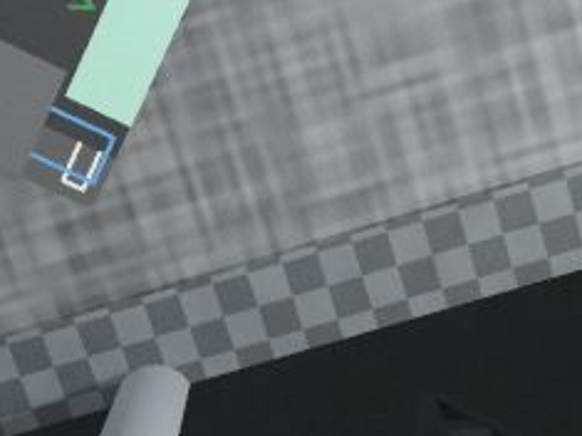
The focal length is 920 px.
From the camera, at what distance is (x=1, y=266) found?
257 millimetres

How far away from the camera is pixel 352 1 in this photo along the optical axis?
0.790 feet

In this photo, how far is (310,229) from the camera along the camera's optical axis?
0.839 feet

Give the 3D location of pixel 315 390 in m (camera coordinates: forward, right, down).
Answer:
(0.944, 0.024, 0.173)

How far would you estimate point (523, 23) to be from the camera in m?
0.243

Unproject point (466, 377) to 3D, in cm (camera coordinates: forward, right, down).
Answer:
(87.1, 16.3, 14.7)

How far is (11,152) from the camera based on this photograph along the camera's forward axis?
9.77 inches

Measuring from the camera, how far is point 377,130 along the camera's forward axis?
24.9 centimetres

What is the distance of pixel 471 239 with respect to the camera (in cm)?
102.4

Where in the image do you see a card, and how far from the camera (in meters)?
(68, 21), 0.240 meters

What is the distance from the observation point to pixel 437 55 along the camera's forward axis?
0.245 m
